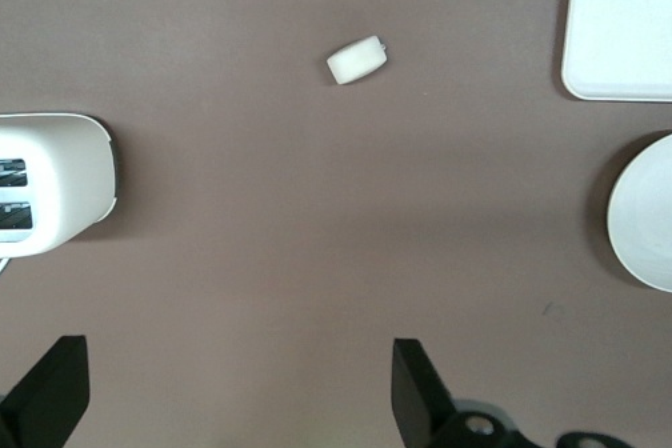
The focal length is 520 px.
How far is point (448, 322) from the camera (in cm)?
65.7
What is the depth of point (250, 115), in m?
0.623
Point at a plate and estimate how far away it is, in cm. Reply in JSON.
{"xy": [651, 202], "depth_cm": 61.0}
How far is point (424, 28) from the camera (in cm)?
59.9
